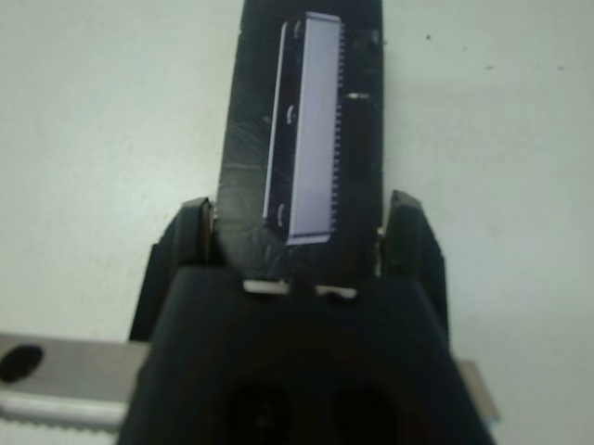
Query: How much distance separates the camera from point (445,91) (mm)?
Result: That's 133mm.
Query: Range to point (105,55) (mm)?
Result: Depth: 130mm.
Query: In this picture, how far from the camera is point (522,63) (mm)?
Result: The camera is 135mm from point (522,63).
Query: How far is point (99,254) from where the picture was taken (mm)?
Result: Somewhere near 116mm.
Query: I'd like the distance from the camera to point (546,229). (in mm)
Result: 122mm from the camera.
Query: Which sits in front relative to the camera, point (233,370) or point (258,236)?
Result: It looks like point (233,370) is nearer.
